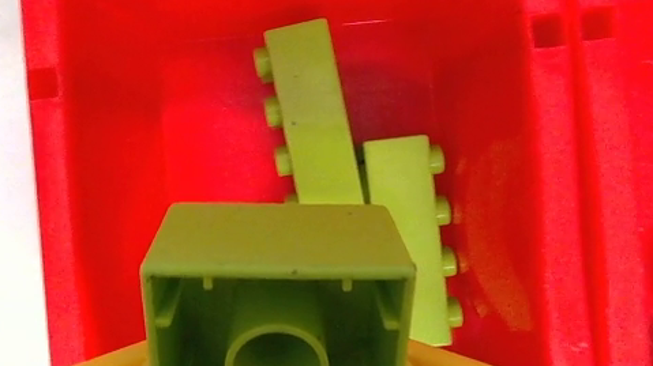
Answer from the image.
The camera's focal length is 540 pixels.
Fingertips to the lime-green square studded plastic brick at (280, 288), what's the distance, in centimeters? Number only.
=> 2.8
